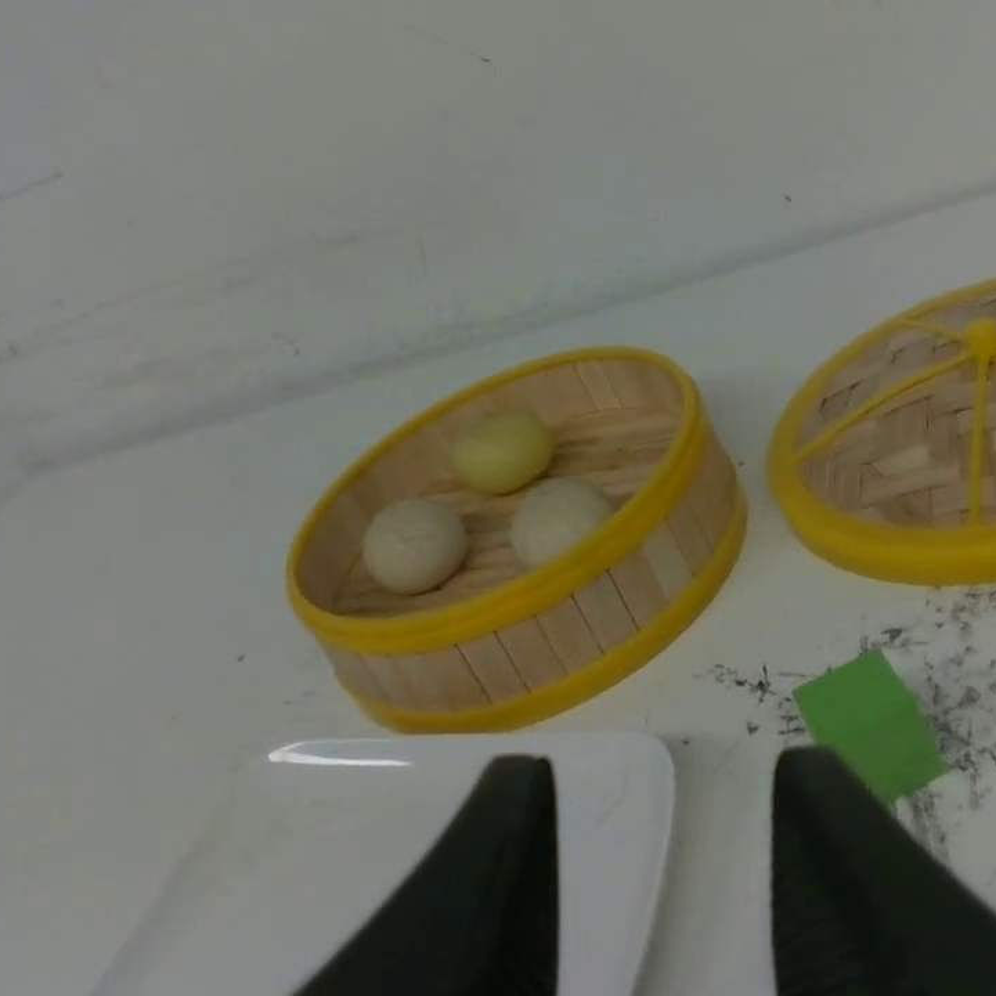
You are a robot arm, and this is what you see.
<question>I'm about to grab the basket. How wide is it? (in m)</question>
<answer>about 0.186m</answer>
